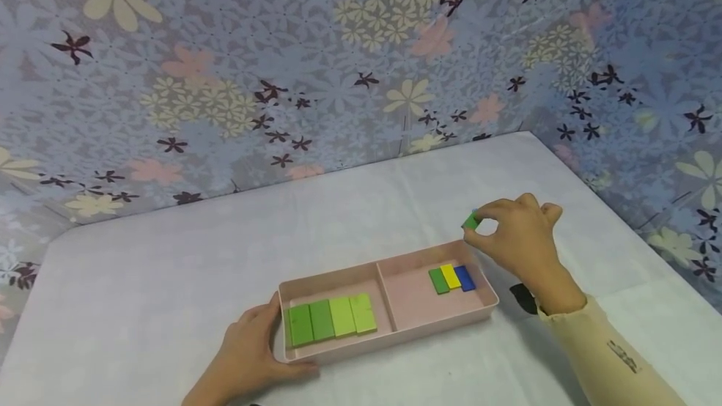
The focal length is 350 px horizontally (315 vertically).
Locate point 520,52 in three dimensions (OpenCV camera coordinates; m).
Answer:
(0.286, -0.300, 0.600)

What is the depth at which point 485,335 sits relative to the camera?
0.514 meters

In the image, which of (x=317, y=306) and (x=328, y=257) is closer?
(x=317, y=306)

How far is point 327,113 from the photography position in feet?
1.996

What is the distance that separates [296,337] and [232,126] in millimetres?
374

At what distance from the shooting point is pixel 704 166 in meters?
0.471

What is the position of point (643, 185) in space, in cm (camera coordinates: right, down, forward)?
(48.6, -3.3, 57.6)

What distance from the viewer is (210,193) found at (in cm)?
72.6

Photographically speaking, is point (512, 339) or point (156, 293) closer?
point (512, 339)

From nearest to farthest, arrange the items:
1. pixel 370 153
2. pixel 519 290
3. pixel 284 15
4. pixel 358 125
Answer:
1. pixel 284 15
2. pixel 519 290
3. pixel 358 125
4. pixel 370 153

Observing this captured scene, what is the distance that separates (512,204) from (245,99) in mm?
428

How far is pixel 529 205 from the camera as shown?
0.463 metres

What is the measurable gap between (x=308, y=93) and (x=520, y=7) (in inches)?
14.78

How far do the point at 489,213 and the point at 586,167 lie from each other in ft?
1.182

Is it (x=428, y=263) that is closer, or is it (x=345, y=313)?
(x=345, y=313)

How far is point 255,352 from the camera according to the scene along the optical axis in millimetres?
475

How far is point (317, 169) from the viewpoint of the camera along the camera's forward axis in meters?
0.739

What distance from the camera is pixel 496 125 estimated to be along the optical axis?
0.755 metres

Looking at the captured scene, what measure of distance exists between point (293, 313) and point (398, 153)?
1.350ft

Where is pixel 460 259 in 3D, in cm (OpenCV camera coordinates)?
(16.6, 10.3, 58.6)

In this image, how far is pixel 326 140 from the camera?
66.7 cm

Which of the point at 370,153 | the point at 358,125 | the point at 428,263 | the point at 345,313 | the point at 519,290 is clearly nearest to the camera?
the point at 519,290

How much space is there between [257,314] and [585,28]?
71.9cm
